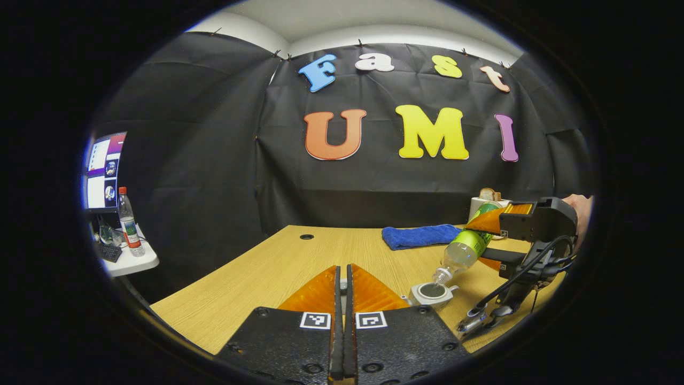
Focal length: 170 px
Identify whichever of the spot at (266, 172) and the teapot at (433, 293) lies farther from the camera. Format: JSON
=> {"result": "spot at (266, 172)"}
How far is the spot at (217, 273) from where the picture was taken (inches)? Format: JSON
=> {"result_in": 10.6}
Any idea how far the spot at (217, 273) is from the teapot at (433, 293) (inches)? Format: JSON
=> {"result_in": 16.7}
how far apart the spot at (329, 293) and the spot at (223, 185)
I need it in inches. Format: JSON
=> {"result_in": 29.4}
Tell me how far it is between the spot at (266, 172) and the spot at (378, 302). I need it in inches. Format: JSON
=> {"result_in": 33.4}
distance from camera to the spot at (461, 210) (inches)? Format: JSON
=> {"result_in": 24.7}
